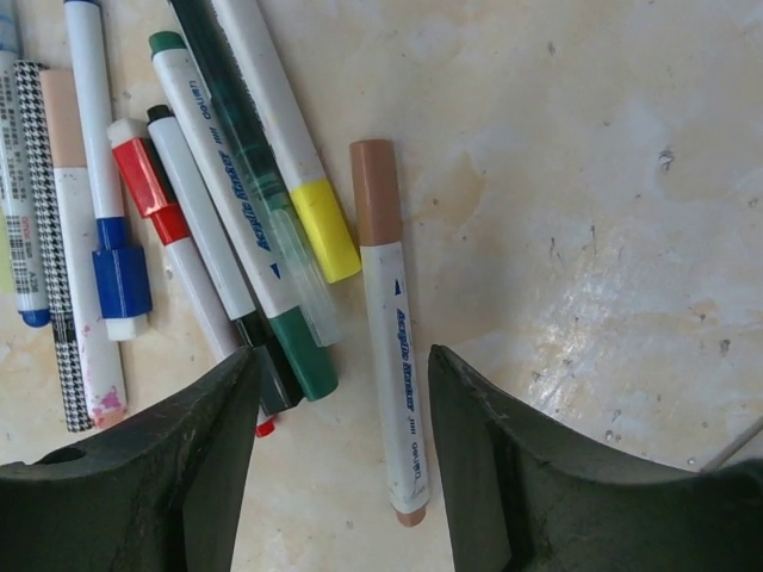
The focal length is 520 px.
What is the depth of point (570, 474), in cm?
6.6
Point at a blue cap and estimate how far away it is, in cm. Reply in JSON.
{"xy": [121, 261], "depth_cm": 17.0}
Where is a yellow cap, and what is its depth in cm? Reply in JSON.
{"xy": [314, 199], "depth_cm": 15.4}
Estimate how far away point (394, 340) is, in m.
0.158
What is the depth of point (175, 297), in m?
0.179
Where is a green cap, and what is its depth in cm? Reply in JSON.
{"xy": [310, 362], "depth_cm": 16.4}
